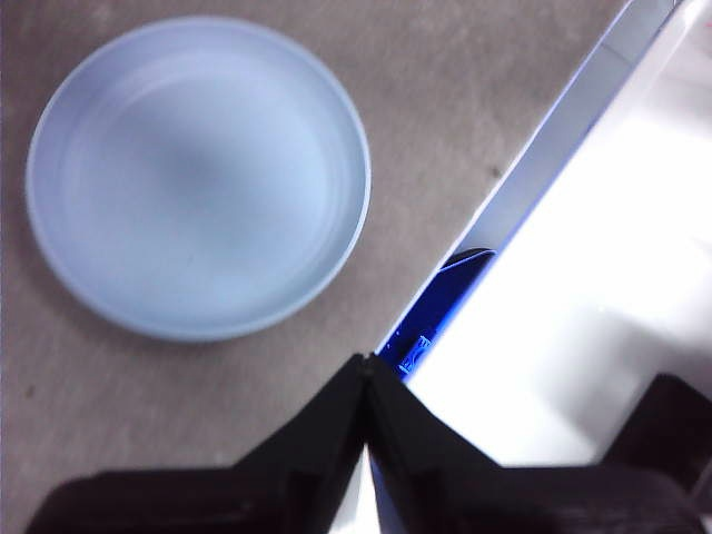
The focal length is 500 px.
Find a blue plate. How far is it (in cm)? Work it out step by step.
Pixel: (198, 177)
Endpoints: (26, 179), (369, 179)
Span in the image = 369 − 26 = 343 px
True span ≈ 20.2 cm
Depth = focal length × true span ÷ span in the image = 500 × 20.2 ÷ 343 = 29.4 cm
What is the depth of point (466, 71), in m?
0.35
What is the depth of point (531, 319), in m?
0.32
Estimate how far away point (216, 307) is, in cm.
30.9
